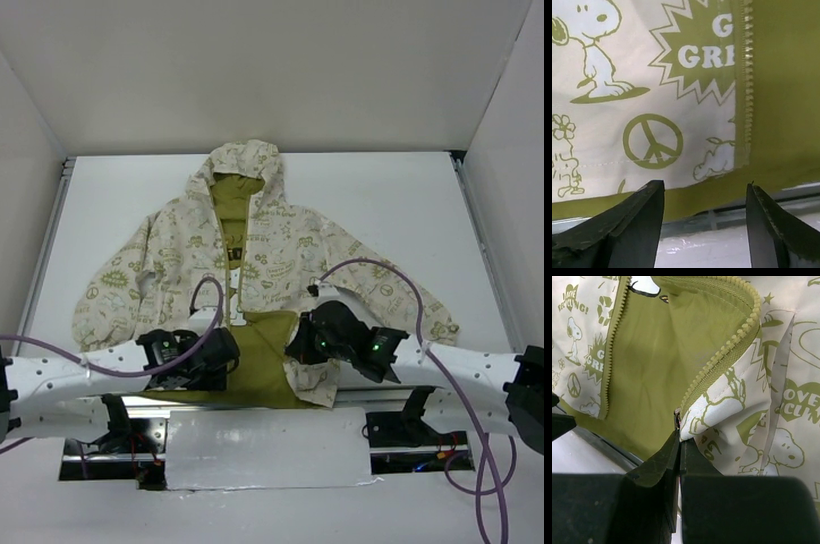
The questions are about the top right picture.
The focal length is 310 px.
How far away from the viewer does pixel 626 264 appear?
0.09 metres

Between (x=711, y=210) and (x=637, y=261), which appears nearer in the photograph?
(x=637, y=261)

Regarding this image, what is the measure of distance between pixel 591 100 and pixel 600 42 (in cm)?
2.8

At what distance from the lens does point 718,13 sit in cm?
14.5

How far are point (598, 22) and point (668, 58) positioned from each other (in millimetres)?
34

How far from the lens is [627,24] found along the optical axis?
0.15m

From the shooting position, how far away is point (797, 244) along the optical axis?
0.07 m

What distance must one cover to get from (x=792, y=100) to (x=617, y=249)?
0.397 feet

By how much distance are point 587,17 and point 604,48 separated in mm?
14

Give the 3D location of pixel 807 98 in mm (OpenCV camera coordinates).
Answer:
(66, -19, 165)

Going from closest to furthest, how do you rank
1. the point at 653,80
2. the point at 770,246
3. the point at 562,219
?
the point at 770,246 → the point at 653,80 → the point at 562,219

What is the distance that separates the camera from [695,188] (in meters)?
0.18

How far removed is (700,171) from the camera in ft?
0.59

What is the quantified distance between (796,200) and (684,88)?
10.7 centimetres

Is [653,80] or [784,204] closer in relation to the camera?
[653,80]

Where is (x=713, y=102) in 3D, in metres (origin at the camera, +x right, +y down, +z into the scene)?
(0.014, -0.016, 0.161)

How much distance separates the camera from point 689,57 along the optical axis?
152mm

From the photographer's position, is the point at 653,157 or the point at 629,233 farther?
the point at 653,157

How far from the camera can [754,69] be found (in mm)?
157

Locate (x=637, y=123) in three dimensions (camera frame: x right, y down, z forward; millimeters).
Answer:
(-24, -5, 164)

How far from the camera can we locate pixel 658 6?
0.14 metres

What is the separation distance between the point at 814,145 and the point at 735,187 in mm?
53

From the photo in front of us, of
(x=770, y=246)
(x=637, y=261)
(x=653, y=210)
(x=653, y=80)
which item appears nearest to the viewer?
(x=770, y=246)
